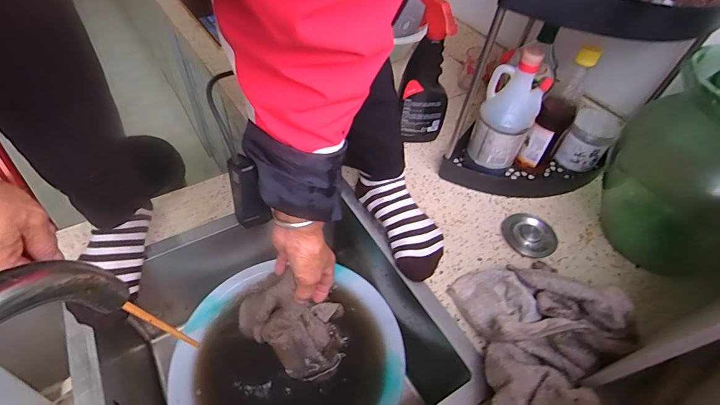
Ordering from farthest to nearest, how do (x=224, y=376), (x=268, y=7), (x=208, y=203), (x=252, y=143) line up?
(x=208, y=203), (x=224, y=376), (x=252, y=143), (x=268, y=7)

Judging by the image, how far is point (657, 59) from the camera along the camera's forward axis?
507 millimetres

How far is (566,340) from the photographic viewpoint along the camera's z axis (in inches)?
16.88

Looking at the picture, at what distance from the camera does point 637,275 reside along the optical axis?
0.556 meters

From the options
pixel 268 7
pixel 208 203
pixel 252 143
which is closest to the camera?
pixel 268 7

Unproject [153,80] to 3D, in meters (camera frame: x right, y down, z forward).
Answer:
(-0.966, -0.569, 1.765)

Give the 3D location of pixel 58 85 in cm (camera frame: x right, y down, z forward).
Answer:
(-31.6, -12.2, 39.5)

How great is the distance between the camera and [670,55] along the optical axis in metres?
0.489

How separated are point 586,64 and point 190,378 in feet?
2.341

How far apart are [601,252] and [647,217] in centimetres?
11.5

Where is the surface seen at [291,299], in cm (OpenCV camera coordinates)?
(-9.3, 13.1, 51.0)

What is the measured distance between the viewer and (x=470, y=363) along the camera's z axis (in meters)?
0.463

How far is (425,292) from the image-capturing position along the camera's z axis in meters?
0.522

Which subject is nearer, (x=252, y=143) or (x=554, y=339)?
(x=252, y=143)

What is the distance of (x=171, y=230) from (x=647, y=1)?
654 millimetres

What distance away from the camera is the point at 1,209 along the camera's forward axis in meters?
0.271

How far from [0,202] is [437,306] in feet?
1.503

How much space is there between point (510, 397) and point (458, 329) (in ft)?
0.372

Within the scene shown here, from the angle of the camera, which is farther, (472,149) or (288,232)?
(472,149)

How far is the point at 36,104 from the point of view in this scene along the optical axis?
38.4 cm

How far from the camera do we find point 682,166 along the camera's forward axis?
1.770 feet

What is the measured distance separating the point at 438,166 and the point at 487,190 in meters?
0.099

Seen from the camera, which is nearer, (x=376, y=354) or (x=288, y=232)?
(x=288, y=232)
